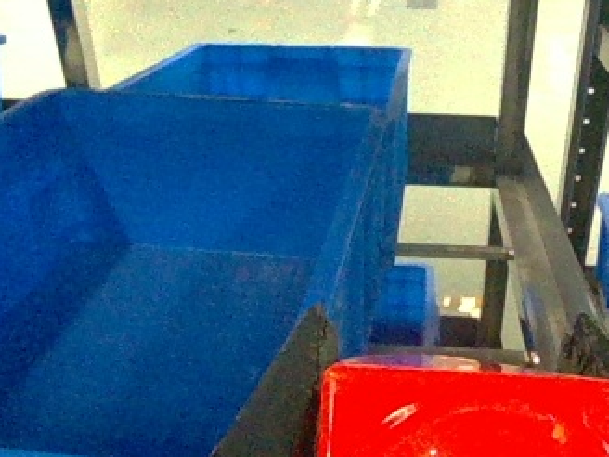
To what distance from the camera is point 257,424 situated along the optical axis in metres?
0.075

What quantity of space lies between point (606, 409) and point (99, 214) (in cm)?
72.0

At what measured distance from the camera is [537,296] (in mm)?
727

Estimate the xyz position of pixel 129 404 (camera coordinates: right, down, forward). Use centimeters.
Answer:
(-12.7, 12.7, 57.2)

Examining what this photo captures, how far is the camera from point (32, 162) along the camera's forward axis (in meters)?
0.677

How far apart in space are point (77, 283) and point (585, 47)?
27.18 inches

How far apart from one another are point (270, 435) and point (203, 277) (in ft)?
2.127

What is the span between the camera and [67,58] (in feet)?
3.687

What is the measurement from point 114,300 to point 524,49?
0.645 m

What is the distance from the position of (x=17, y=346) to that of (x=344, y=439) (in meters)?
0.613

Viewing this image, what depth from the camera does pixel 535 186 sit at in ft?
2.946

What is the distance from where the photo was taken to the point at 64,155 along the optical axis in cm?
71.8

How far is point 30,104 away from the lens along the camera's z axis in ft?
2.210

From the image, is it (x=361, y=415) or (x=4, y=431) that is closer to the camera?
(x=361, y=415)

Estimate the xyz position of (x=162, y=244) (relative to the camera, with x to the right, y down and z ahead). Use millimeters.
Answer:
(-140, 15, 760)

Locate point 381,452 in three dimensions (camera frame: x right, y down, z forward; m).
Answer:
(0.007, 0.020, 0.070)

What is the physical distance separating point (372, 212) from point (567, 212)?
2.000 feet

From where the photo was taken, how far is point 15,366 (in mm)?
609

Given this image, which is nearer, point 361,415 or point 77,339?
point 361,415

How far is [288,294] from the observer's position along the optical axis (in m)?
0.688
